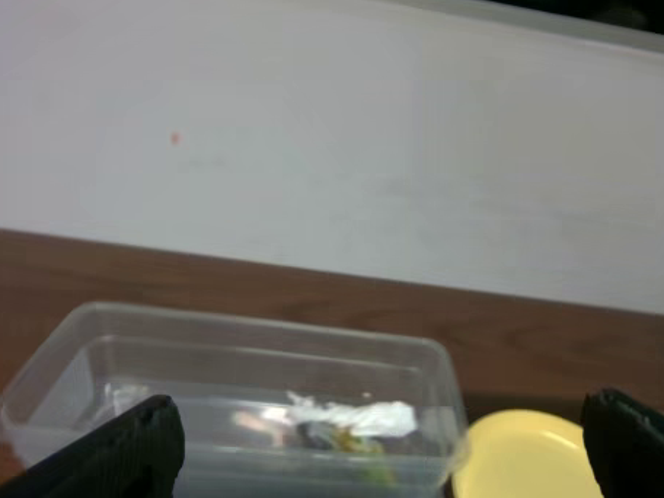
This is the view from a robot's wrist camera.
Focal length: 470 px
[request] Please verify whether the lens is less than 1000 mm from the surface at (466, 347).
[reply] yes
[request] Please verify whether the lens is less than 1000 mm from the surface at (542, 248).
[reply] yes
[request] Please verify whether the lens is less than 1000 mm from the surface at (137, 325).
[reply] yes
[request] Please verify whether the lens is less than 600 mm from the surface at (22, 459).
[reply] yes
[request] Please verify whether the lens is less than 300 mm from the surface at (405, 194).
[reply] no
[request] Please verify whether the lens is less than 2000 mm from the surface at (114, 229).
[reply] yes
